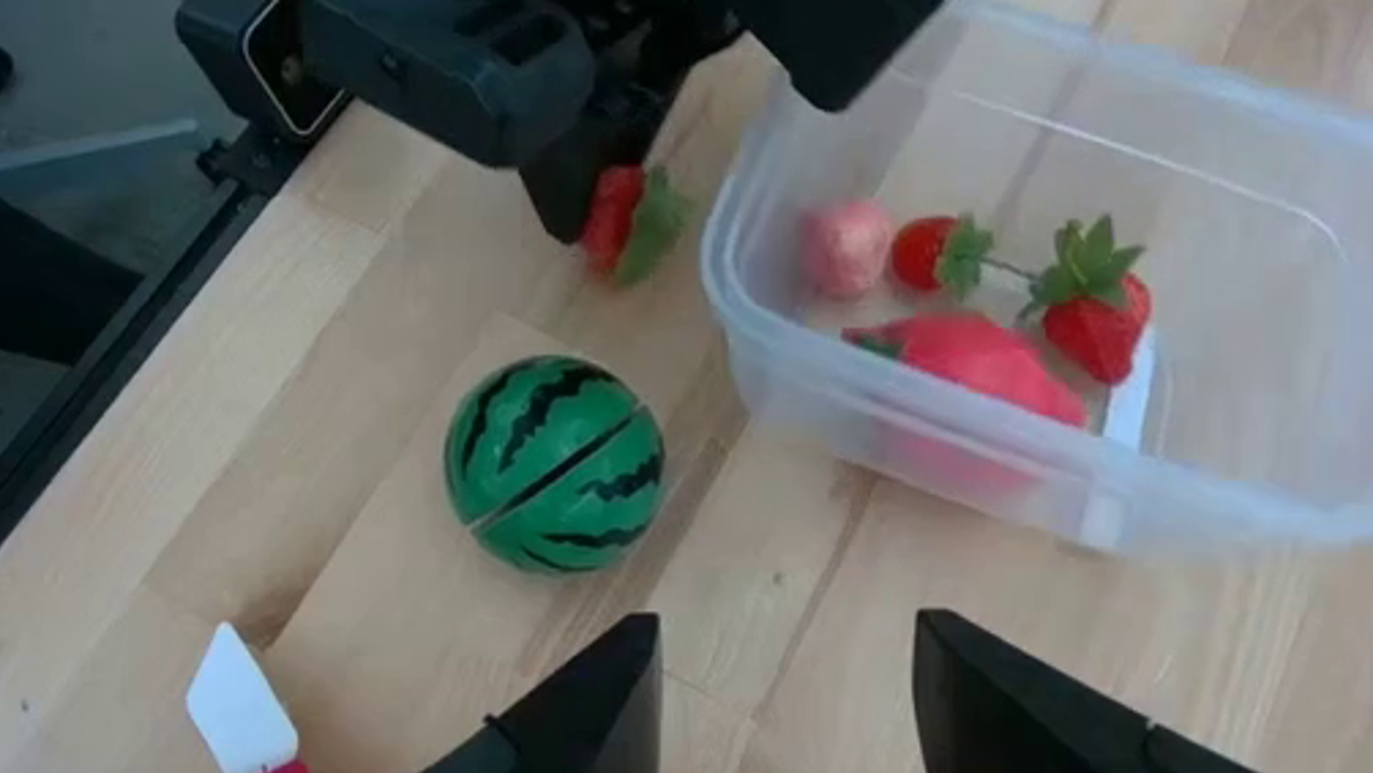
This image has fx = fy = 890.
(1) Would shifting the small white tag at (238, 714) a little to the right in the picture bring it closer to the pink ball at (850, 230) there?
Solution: Yes.
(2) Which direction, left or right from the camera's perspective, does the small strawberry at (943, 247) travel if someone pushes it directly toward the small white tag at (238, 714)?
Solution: Left.
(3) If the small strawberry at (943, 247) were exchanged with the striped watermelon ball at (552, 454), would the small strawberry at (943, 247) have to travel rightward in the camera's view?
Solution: No.
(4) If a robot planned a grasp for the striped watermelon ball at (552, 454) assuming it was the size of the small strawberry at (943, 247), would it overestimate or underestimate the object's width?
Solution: Underestimate.
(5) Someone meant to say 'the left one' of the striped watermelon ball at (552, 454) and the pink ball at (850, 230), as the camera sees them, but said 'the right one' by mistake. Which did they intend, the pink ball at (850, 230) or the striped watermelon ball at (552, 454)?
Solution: The striped watermelon ball.
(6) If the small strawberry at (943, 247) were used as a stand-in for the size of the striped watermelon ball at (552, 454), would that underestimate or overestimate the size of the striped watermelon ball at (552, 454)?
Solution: Underestimate.
